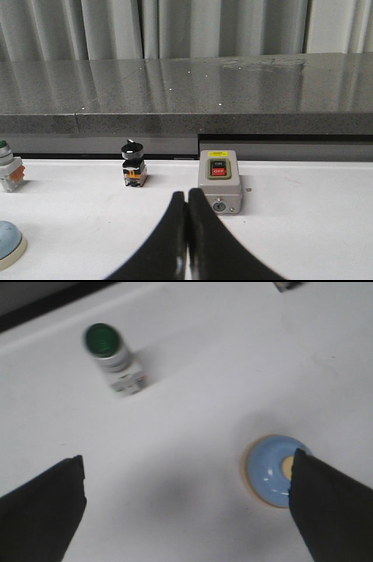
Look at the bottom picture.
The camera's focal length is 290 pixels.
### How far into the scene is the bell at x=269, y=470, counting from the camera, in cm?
23.0 cm

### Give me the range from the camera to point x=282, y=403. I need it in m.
0.276 m

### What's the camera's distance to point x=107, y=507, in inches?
9.9 in

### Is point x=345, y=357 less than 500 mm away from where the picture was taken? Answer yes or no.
yes

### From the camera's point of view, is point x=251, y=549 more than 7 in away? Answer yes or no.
yes

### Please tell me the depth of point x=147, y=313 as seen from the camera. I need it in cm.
29.7 cm

